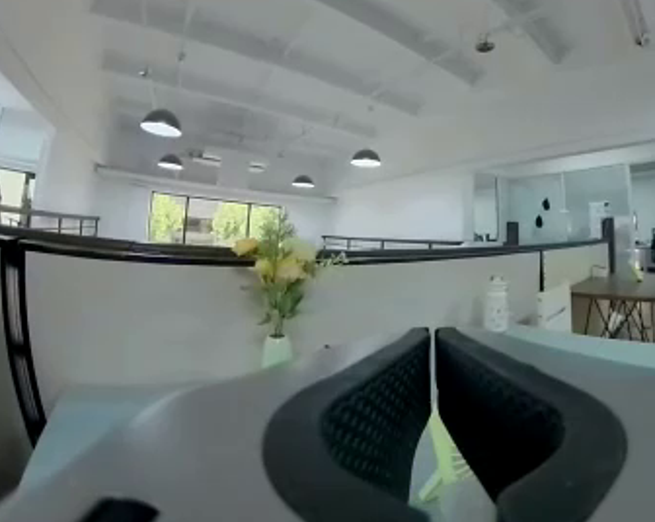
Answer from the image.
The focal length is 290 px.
(1) Identify the one closer to the camera: pixel (535, 53) or pixel (535, 10). Format: JSON
Solution: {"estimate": "pixel (535, 10)"}
(2) Let me know the depth of pixel (308, 28). I need it in m. Format: JSON
Solution: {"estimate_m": 3.11}
(3) How much greater is the camera distance to pixel (166, 223) than to pixel (373, 57), in m? Format: JSON
Solution: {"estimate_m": 2.05}
(4) Pixel (404, 20) and pixel (268, 84): which one is nearer to the camera? Format: JSON
Solution: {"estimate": "pixel (404, 20)"}
